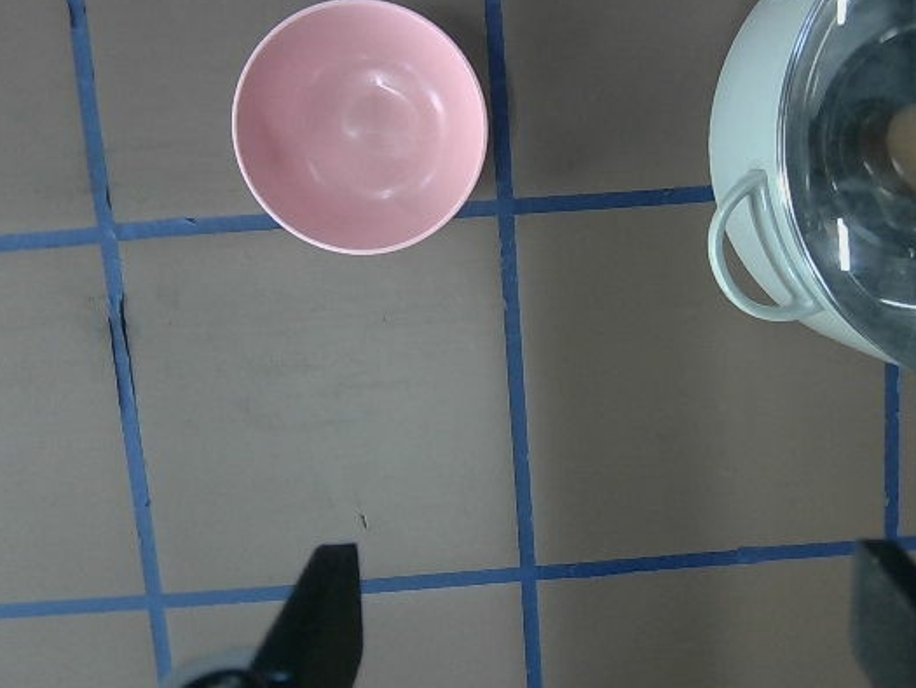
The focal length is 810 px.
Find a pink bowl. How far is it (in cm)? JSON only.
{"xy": [356, 110], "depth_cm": 46.9}
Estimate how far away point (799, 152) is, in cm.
36.9
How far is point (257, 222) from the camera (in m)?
0.49
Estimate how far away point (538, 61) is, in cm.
47.9
